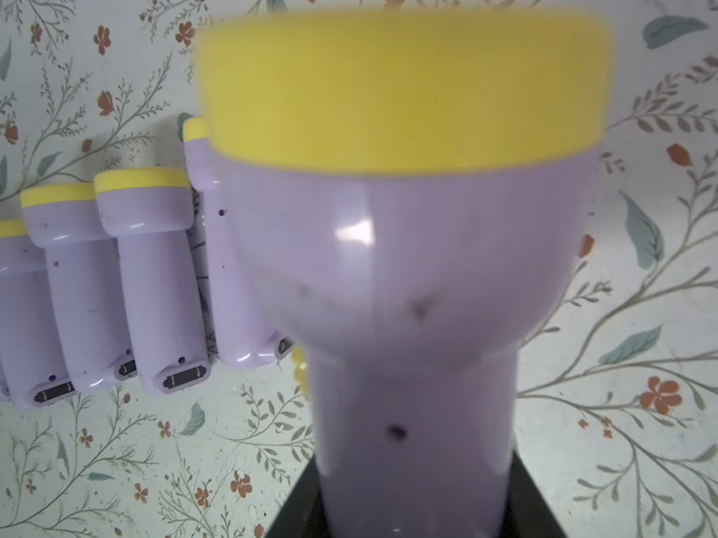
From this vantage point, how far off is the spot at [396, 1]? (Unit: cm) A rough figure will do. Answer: 19 cm
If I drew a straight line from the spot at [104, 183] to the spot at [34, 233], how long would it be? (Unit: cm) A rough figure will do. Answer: 7 cm
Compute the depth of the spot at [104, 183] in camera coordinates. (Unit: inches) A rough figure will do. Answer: 9 in
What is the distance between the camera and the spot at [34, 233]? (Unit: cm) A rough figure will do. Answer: 26 cm
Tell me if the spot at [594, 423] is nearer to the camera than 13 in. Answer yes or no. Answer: Yes
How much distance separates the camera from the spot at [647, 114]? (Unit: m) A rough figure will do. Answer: 0.14 m
